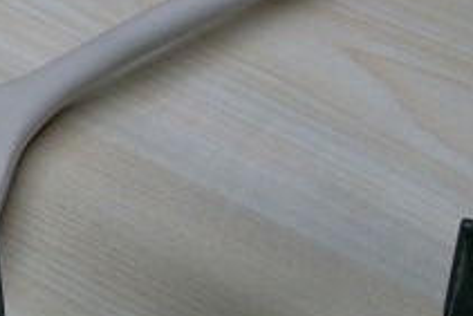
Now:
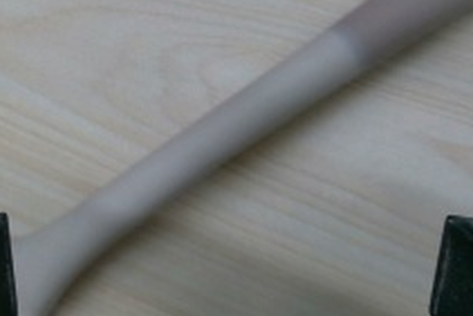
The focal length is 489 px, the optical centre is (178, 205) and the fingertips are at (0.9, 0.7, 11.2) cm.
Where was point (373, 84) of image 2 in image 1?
[299, 2]
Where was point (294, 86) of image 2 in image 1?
out of view
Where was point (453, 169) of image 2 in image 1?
[356, 67]
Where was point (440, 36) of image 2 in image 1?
out of view
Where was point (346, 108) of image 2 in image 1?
[277, 16]
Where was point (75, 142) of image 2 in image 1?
[63, 25]
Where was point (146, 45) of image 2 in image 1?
out of view
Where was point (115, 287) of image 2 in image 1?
[83, 134]
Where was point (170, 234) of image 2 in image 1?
[133, 97]
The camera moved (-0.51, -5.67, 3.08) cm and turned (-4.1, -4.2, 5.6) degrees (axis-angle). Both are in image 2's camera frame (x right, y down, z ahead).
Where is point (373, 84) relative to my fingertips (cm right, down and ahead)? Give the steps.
Match in image 1: (299, 2)
Lens distortion: small
With the camera's turn undone = (299, 2) rotated by (4.1, 4.2, -5.6) degrees = (319, -58)
Parallax in y = -58 - 84 = -142 px
Pixels from centre = -58 - 205 = -263 px
Depth = (focal length × move down - pixels from centre × move ahead) / parallax = (489 × (-5.67) - (-263) × 3.08) / (-142) = (-2772.63 - (-810.04)) / (-142) = -1962.59 / (-142) = 13.8 cm
Right of the camera = (x - centre x) × depth / focal length = (373 - 178) × 13.8 / 489 = 5.5 cm
Down from the camera = (y - centre y) × depth / focal length = (84 - 205) × 13.8 / 489 = -3.4 cm
Offset = (right, down, depth) - fingertips = (5.5, -3.4, 13.8) - (0.9, 0.7, 11.2) = (4.6, -4.1, 2.6) cm
Between the fingers? no
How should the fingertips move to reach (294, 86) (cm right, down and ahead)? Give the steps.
Match in image 1: out of view, so can't triangulate
Depth ≈ 13.7 cm
Right of the camera = (x - centre x) × depth / focal length = (294 - 178) × 13.7 / 489 = 3.2 cm
Down from the camera = (y - centre y) × depth / focal length = (86 - 205) × 13.7 / 489 = -3.3 cm
Offset = (right, down, depth) - fingertips = (3.2, -3.3, 13.7) - (0.9, 0.7, 11.2) = (2.3, -4.0, 2.5) cm
Between the fingers? no
